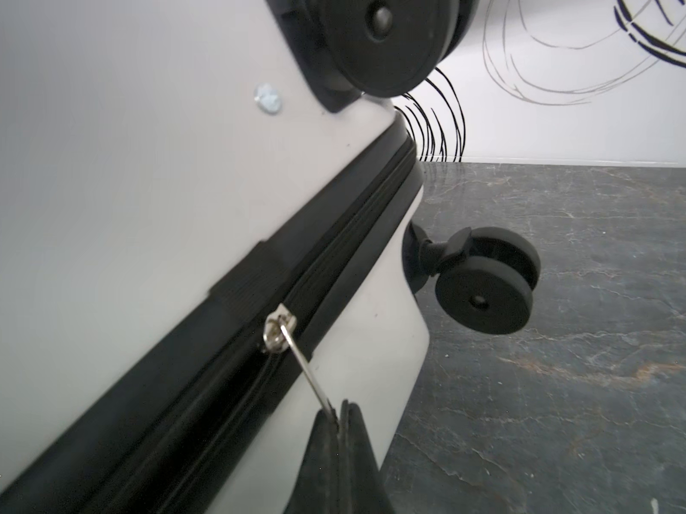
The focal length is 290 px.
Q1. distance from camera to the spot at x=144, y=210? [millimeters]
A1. Close to 76mm.

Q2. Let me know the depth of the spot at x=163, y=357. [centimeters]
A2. About 7.6cm from the camera.

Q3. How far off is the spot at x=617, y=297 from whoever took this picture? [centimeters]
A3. Depth: 27.5cm.

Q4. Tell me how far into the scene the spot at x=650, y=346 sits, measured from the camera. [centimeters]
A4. I'd estimate 23.9cm.

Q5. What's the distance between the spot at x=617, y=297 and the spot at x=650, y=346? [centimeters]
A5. The distance is about 4.8cm.

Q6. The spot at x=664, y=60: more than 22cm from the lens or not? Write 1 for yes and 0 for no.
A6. 1

